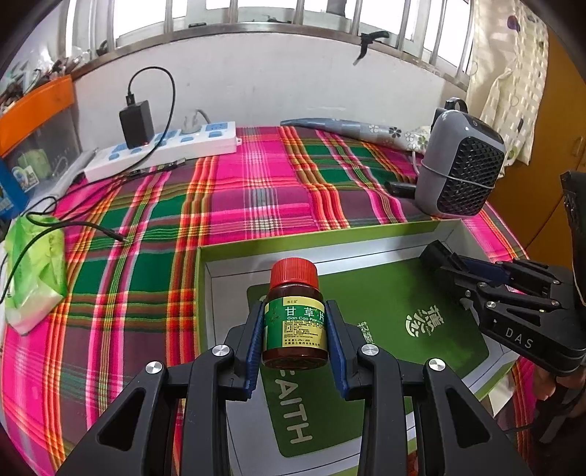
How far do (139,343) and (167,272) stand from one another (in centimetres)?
6.1

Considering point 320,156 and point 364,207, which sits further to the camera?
point 320,156

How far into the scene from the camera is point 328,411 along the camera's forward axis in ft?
0.349

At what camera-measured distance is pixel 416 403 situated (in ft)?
0.196

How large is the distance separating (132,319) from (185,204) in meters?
0.125

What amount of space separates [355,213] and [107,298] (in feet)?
0.806

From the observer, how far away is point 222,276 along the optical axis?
6.25 inches

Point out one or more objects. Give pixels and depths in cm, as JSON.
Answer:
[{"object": "shallow green-rimmed white box", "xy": [234, 253], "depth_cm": 14.4}, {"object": "red cap", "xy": [294, 272], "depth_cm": 12.0}]

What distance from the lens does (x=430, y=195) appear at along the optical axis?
21.1 cm

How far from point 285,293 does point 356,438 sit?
101mm

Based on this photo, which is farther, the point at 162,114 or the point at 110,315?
the point at 162,114

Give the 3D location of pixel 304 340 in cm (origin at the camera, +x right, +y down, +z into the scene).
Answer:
(0.5, 3.9, 9.2)

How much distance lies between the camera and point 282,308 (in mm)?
104

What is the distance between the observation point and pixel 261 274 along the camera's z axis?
0.163 m

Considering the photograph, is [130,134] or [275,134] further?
[275,134]

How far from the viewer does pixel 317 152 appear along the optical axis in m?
0.310

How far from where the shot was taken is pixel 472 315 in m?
0.151

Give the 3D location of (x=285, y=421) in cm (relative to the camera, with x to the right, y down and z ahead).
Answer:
(-0.4, 9.8, 10.1)
